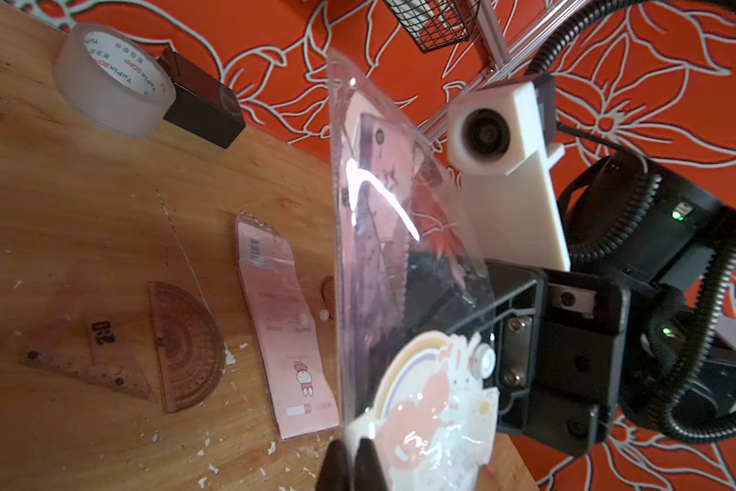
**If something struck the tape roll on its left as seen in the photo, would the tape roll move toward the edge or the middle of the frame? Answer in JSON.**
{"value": "the middle"}

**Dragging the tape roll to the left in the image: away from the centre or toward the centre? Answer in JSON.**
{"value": "away from the centre"}

